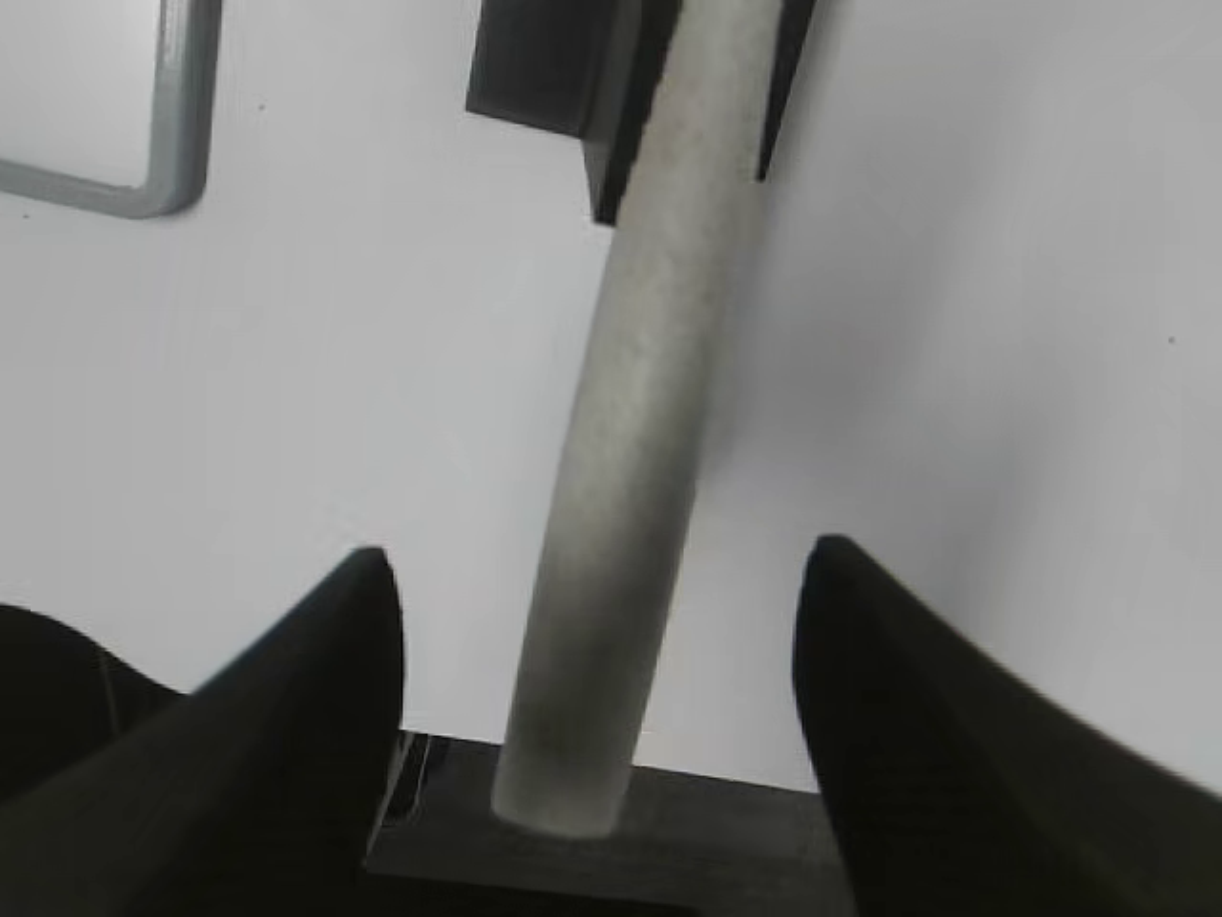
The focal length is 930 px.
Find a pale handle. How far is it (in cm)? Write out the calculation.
Location: (640, 423)
Edge pixels: (575, 396), (703, 426)
Apparent size = √((703 - 575)² + (426 - 396)²) = 131 px
Actual size ≈ 1.6 cm
Distance from the camera = focal length · actual size / apparent size = 930 · 1.6 / 131 = 11.4 cm
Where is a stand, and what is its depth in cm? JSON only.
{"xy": [556, 58], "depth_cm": 22.6}
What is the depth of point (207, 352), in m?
0.253
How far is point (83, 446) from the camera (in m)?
0.261
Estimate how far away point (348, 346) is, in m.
0.254
